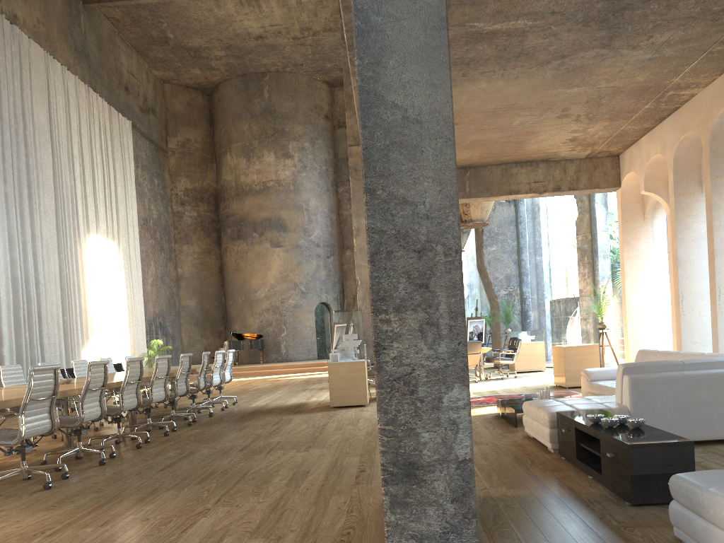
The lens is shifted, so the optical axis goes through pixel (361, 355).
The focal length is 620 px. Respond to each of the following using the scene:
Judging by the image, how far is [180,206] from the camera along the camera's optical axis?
24.6 m

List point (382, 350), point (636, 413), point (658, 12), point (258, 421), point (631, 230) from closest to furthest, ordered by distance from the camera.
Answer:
point (382, 350) → point (636, 413) → point (658, 12) → point (258, 421) → point (631, 230)

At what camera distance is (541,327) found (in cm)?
2779

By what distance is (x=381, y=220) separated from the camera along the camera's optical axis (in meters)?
2.95

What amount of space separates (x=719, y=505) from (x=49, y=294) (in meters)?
15.4

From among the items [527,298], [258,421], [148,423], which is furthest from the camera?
[527,298]

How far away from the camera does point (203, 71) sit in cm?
2354

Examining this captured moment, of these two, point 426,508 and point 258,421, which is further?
point 258,421

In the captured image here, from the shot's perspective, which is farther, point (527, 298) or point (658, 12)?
point (527, 298)

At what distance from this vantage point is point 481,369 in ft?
43.8

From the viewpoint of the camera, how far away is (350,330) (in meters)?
53.7

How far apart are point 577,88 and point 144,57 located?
64.2ft

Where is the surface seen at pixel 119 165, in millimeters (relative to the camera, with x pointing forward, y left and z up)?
(19303, 7545, 5894)

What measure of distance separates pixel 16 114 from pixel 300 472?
1307cm

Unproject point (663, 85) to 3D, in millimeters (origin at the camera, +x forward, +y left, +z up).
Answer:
(7377, -3580, 3209)

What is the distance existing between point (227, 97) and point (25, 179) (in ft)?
40.5

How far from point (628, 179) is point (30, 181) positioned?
12777mm

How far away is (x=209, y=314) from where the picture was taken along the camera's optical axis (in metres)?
25.3

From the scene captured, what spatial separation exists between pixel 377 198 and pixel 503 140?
22.8ft

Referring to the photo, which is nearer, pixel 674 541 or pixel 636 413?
pixel 674 541

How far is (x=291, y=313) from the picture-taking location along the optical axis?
24243 millimetres

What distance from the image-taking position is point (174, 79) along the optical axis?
2412cm

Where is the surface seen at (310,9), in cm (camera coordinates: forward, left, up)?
(1966, 164, 1095)
